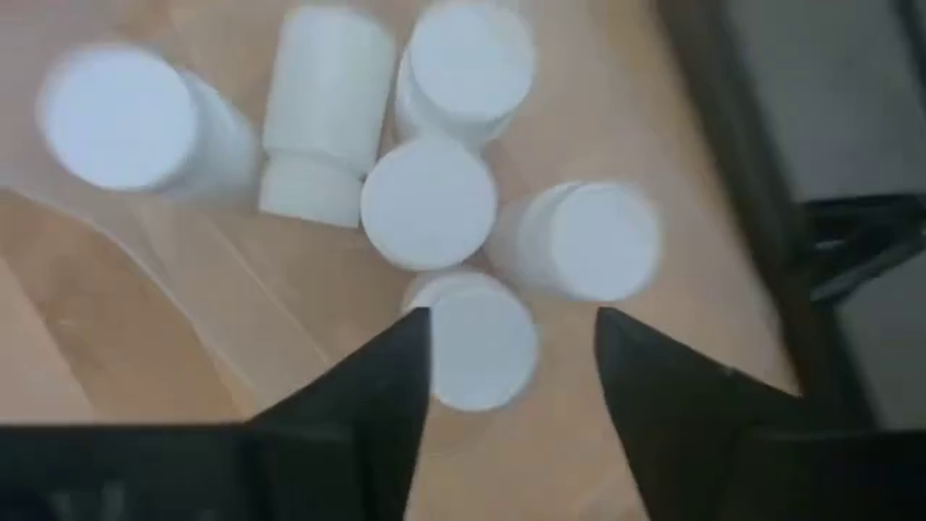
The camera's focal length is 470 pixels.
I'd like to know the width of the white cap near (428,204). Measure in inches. Approximately 1.5 in
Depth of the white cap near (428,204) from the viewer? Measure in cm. Approximately 13.1 cm
